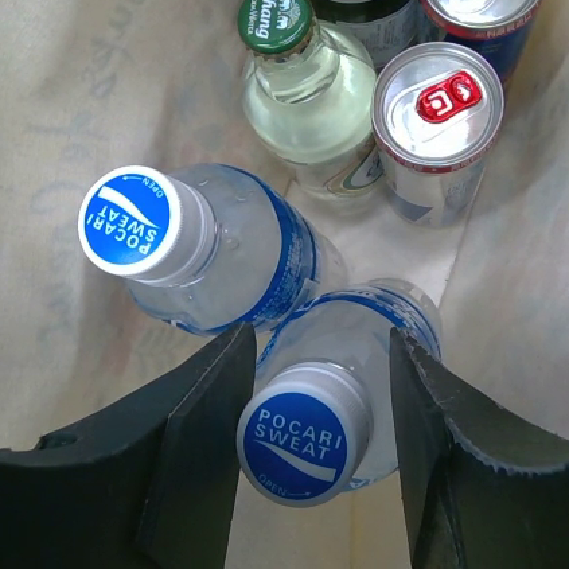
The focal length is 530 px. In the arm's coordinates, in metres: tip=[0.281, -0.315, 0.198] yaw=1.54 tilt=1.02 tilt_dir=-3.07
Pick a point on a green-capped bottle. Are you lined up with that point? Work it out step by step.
Green-capped bottle: pixel (310, 77)
Where the gripper would land if lowered vertically: (326, 337)
Offset right in the image ≈ -0.013 m
Offset up in the image ≈ 0.099 m
Image right, in the arm's axes = (cos(yaw), sin(yaw)) = (cos(1.54), sin(1.54)) = (0.031, 1.000)
Image up, in the arm's axes = (-sin(yaw), cos(yaw)) = (-1.000, 0.031)
Move = offset right × image right + offset up × image up = -0.013 × (0.031, 1.000) + 0.099 × (-1.000, 0.031) = (-0.099, -0.010) m
Target = tip + move = (0.281, -0.315) + (-0.099, -0.010) = (0.182, -0.325) m
Distance to move = √((-0.099)² + (-0.010)²) = 0.100 m
Lined up (within 0.02 m)? 0.100 ≥ 0.02, so no
